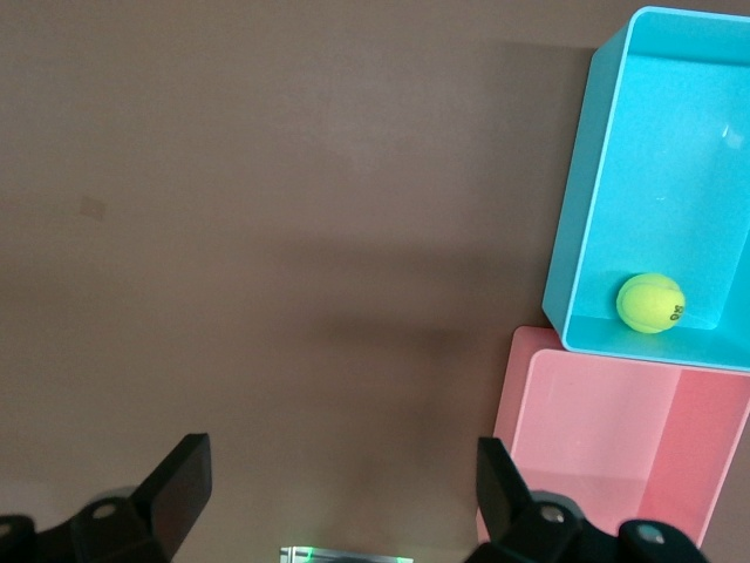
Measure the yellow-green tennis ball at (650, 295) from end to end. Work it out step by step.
Actual size ≈ 6.6 cm
Edges: (650, 273), (650, 332)
Size in pixels = 332 − 273 = 59 px
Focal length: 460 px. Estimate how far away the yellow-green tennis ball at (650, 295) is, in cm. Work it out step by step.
Depth = focal length × actual size / size in pixels = 460 × 6.6 / 59 = 51.5 cm
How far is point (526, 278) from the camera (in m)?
0.548
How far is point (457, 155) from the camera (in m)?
0.516
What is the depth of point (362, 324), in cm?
57.0
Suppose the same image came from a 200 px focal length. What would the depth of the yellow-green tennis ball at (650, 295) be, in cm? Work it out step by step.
Depth = focal length × actual size / size in pixels = 200 × 6.6 / 59 = 22.4 cm
